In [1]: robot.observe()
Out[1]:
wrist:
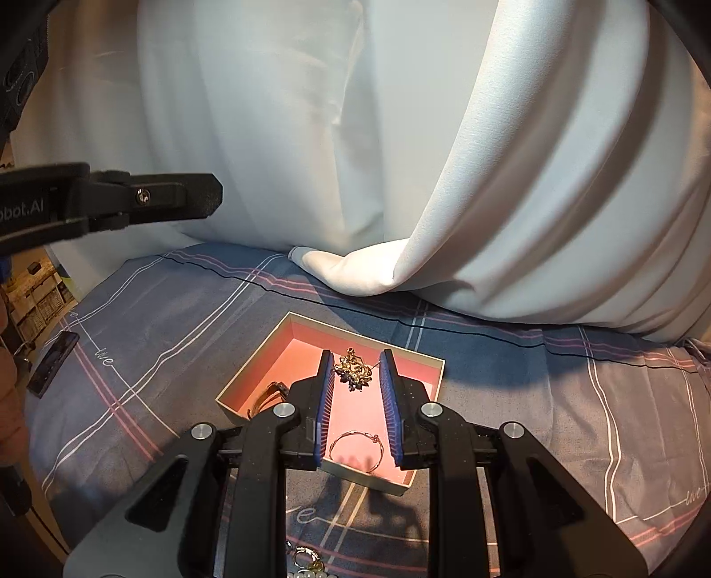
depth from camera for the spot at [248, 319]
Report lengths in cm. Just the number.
40.3
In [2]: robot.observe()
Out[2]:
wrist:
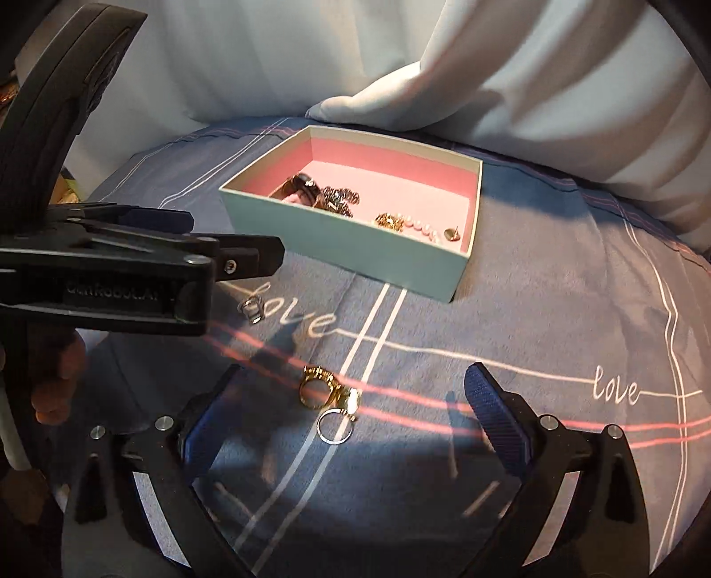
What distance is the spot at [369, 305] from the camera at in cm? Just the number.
18.7
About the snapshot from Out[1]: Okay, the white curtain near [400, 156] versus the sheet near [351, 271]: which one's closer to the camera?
white curtain
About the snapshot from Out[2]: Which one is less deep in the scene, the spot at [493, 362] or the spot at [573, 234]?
spot at [493, 362]
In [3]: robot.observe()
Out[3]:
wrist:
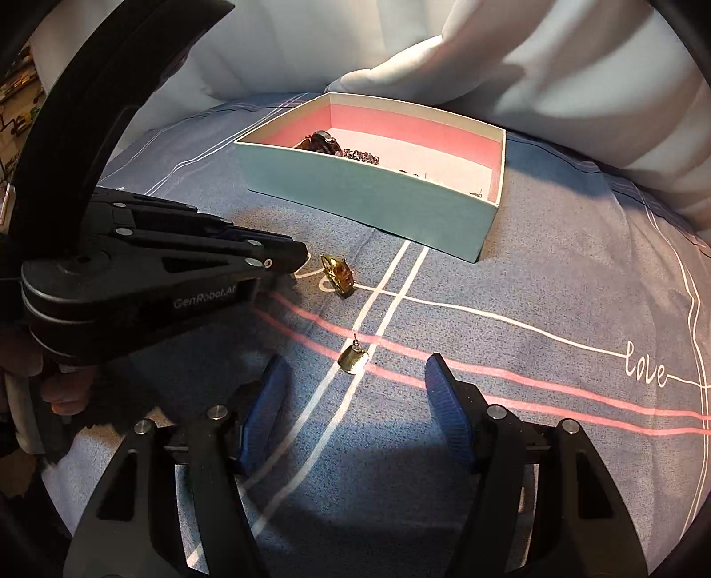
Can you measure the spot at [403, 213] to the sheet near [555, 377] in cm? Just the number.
13.2
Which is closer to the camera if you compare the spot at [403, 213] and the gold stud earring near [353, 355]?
gold stud earring near [353, 355]
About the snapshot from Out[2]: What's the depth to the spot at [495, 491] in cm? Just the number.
9.8
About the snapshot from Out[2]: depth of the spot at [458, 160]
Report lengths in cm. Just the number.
24.2
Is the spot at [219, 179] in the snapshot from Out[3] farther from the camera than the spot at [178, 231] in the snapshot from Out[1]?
no
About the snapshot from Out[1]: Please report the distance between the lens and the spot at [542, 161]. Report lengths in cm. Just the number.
17.2
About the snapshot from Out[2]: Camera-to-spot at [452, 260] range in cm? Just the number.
15.7
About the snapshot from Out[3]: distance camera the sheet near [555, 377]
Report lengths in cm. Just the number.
10.8
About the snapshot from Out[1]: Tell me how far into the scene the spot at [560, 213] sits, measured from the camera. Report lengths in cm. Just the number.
18.7
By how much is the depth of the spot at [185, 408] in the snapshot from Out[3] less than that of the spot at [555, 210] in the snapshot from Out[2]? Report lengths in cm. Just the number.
14.2
